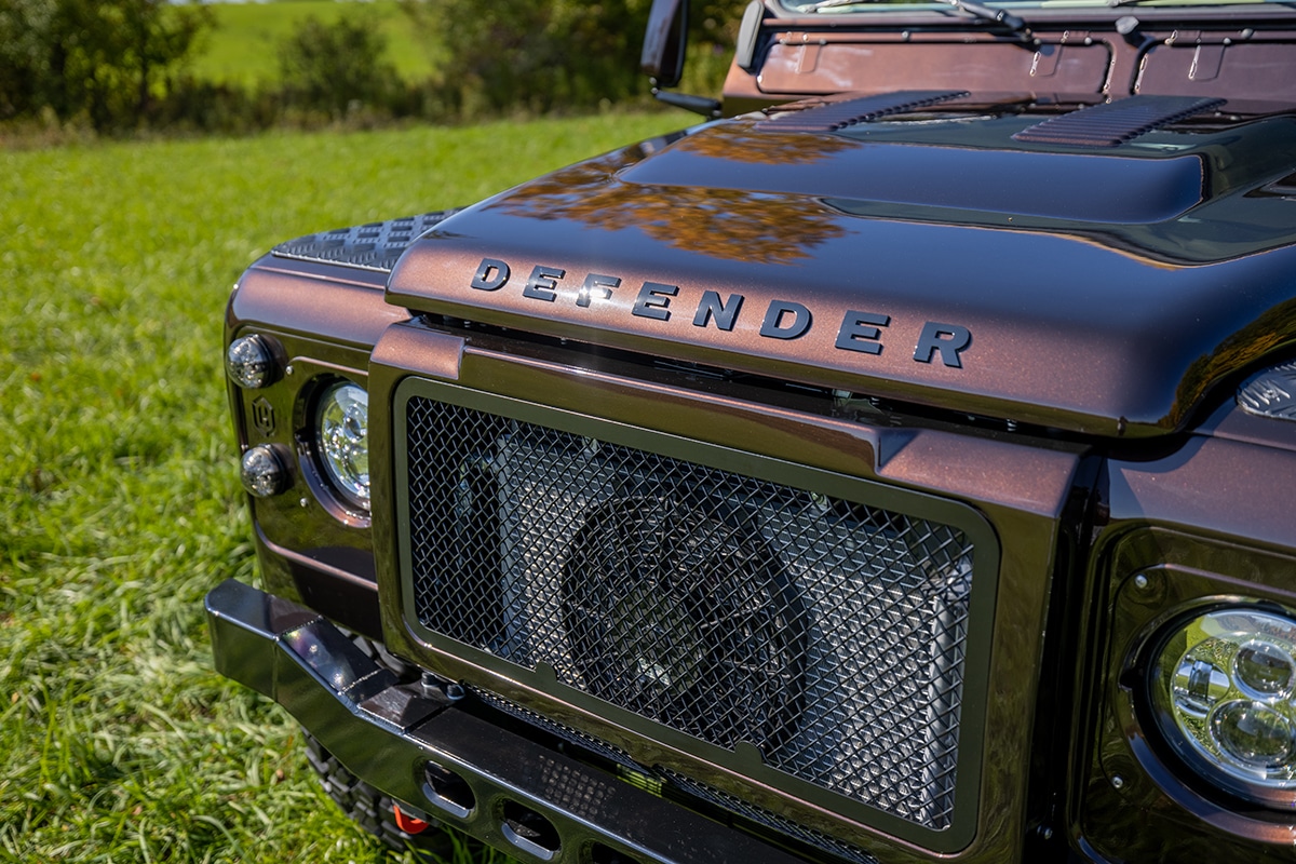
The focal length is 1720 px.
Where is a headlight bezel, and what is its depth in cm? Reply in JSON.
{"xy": [320, 447], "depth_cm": 239.3}
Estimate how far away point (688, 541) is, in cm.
190.8
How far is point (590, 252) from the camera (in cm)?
199.1
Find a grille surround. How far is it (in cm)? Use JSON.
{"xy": [682, 741], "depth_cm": 195.6}
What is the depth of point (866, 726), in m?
1.839
